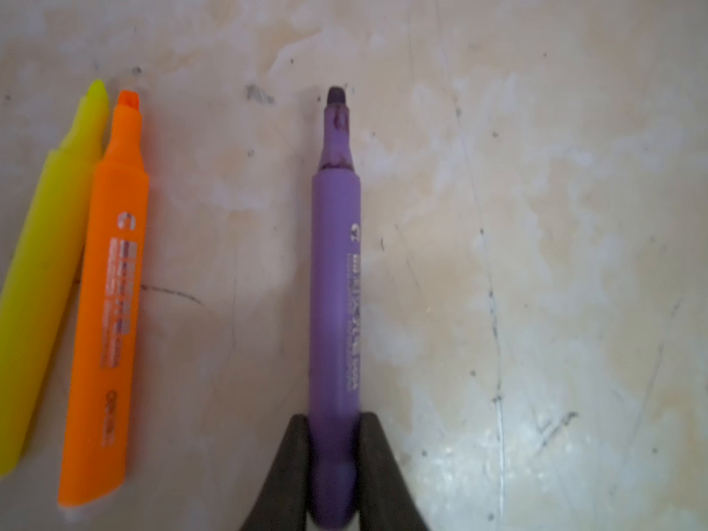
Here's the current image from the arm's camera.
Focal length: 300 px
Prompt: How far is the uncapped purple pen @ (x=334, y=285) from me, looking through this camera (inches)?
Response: 3.2 in

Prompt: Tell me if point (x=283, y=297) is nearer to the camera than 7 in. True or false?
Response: true

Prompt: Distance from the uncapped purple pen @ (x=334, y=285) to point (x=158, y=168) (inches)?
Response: 3.0 in

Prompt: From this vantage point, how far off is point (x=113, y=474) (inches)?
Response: 3.3 in

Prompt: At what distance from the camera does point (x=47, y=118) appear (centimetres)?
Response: 9.7 cm

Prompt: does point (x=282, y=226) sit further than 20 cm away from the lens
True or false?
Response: false

